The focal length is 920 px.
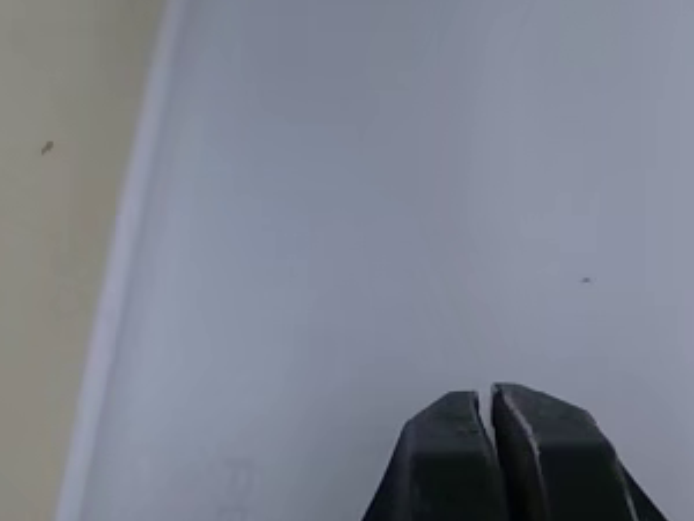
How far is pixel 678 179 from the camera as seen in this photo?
0.127m

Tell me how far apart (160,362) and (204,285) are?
0.011m

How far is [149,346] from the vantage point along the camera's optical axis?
114mm

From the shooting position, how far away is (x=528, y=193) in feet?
0.399

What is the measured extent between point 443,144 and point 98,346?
0.052 metres

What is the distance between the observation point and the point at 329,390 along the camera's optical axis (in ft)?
0.344

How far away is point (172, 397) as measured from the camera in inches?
4.16

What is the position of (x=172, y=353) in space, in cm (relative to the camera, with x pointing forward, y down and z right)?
(11.0, 1.1, -2.1)

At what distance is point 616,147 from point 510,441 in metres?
0.063

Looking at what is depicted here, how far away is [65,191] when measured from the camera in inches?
4.99

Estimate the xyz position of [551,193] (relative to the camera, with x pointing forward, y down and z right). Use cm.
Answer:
(12.2, -0.9, 2.8)

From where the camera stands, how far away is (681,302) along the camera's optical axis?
118 millimetres

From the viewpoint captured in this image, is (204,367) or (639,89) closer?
(204,367)

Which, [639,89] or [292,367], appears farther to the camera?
[639,89]

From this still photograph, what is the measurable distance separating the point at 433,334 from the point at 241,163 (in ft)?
0.108

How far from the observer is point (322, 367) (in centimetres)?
10.6

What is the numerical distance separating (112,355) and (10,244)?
0.068ft

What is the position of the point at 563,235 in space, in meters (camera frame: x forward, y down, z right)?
(0.120, -0.003, 0.029)

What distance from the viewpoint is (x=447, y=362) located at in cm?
10.9

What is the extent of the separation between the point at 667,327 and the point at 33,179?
87 mm
